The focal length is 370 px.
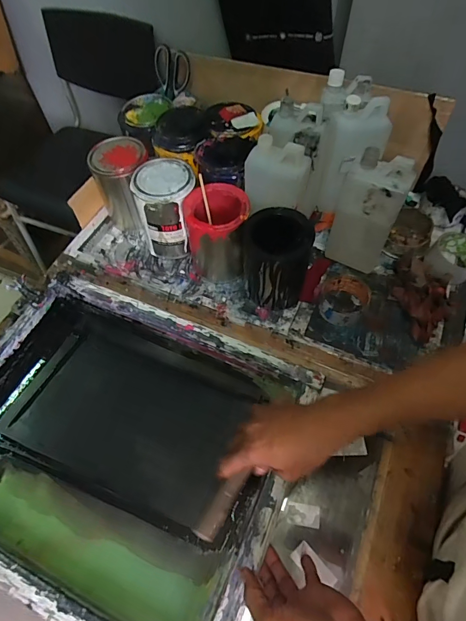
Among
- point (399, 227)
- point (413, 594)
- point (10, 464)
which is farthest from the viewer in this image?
point (399, 227)

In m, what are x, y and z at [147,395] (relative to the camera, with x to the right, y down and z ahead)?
(-0.128, 0.127, 0.553)

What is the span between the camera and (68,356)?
23.58 inches

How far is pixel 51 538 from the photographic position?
46.4 centimetres

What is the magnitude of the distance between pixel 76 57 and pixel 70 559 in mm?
1049

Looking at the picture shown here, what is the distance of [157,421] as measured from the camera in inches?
21.03

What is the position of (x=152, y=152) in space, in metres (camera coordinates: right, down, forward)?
(-0.153, -0.297, 0.696)

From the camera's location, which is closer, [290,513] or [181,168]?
[290,513]

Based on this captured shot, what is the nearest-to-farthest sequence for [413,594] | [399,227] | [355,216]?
1. [413,594]
2. [355,216]
3. [399,227]

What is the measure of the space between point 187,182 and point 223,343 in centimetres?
27.2

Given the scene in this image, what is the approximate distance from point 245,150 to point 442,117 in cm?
36.0

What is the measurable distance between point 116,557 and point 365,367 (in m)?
0.43

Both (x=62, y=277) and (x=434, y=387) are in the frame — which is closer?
(x=434, y=387)

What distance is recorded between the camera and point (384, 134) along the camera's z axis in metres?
0.62

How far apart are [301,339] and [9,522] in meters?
0.48

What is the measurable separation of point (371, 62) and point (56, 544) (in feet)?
3.71

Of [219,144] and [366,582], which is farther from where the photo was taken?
[219,144]

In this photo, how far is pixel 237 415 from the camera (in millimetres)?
531

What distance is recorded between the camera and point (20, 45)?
100.5 centimetres

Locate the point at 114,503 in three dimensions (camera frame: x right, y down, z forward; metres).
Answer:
(-0.156, 0.253, 0.485)

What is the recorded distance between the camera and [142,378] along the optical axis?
0.57m

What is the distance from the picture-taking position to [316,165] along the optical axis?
2.114ft

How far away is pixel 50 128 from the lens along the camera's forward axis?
1240 millimetres
